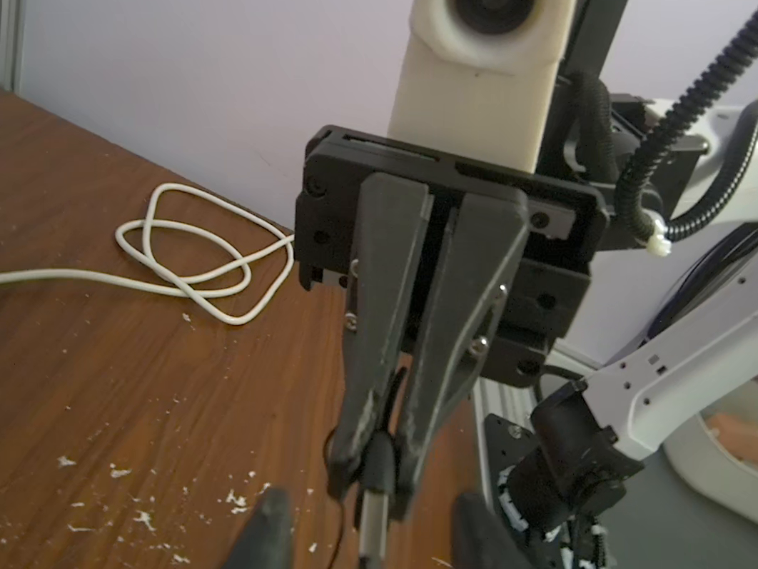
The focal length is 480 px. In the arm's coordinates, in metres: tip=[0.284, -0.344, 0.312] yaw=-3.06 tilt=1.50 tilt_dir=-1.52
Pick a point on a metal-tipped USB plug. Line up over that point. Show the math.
Metal-tipped USB plug: pixel (373, 537)
Where the gripper would land: (365, 499)
Gap right in the picture: about 0.001 m
Gap up in the picture: about -0.007 m
Picture right, in the arm's axes = (cos(yaw), sin(yaw)) = (cos(-3.06), sin(-3.06)) = (-0.997, -0.082)
Picture up, in the arm's axes = (-sin(yaw), cos(yaw)) = (0.082, -0.997)
Move = gap right * picture right + gap up * picture up = 0.001 * (-0.997, -0.082) + (-0.007) * (0.082, -0.997) = (-0.002, 0.007) m
Target = tip + move = (0.284, -0.344) + (-0.002, 0.007) = (0.282, -0.337) m
Distance to move = sqrt((-0.002)^2 + 0.007^2) = 0.007 m
Already lined up (within 0.02 m)? 0.007 < 0.02, so yes
